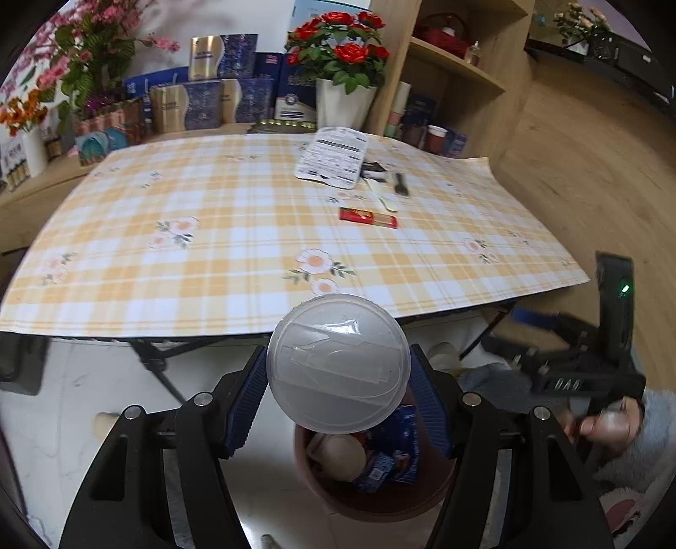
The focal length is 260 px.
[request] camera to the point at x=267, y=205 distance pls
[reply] 33.9 centimeters.
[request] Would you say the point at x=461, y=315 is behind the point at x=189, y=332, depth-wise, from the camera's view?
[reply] Yes.
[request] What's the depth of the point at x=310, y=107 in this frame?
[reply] 78.5 centimeters.
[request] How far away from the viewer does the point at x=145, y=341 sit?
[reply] 18.1 centimeters.
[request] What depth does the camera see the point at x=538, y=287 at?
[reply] 35.4 centimeters.
